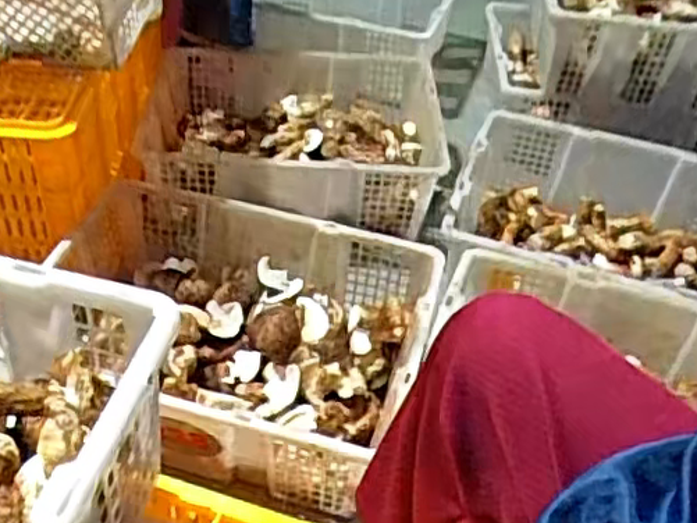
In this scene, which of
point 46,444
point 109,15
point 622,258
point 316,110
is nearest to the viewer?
point 46,444

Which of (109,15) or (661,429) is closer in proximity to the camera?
(661,429)

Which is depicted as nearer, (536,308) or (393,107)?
(536,308)

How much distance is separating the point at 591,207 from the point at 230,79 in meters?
0.628

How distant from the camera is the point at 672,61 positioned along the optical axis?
123.3 cm

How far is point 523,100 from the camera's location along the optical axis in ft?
4.425

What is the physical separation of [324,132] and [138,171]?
11.52 inches

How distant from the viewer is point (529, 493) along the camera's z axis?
580 mm

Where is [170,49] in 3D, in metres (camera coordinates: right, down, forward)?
(-0.298, -0.355, 1.382)

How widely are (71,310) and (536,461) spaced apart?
33.2 centimetres

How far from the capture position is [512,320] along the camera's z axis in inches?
22.48

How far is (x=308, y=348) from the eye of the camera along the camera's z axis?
1008mm

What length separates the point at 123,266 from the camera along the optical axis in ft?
3.687

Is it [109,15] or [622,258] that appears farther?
[622,258]

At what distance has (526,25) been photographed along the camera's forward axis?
1394mm

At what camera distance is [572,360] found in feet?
1.873

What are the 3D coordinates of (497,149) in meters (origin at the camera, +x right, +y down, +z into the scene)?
(0.216, -0.163, 1.226)

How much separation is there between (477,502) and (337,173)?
685mm

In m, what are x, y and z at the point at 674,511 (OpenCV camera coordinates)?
(0.175, 0.135, 0.460)

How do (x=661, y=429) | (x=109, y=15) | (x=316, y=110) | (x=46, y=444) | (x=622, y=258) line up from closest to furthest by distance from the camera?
(x=46, y=444) < (x=661, y=429) < (x=109, y=15) < (x=622, y=258) < (x=316, y=110)

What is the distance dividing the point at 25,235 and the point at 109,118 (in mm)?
208

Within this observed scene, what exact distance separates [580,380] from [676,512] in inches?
4.96

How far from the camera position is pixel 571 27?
1196 mm
